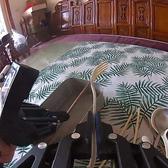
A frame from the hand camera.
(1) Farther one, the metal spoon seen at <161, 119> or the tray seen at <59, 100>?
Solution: The tray
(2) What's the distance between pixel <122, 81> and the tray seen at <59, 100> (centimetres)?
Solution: 20.9cm
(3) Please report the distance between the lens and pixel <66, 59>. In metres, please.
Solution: 0.557m
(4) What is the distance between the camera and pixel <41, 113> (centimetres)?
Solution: 20.2cm
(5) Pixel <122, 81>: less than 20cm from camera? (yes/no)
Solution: No
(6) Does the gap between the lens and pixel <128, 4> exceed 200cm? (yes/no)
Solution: No
